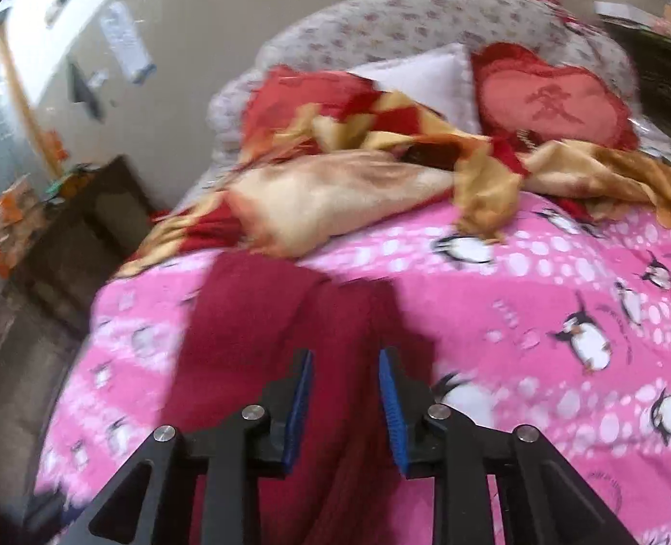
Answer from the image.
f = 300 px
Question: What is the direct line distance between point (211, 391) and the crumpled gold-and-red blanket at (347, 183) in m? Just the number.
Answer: 0.217

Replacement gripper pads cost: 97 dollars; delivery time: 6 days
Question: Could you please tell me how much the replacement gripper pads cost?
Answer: 97 dollars

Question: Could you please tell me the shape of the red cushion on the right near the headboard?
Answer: Heart-shaped

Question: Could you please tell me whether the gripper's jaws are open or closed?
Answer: Open

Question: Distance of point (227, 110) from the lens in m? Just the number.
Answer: 0.784

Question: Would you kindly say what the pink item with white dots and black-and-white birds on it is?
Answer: It is a bed sheet printed with penguins.

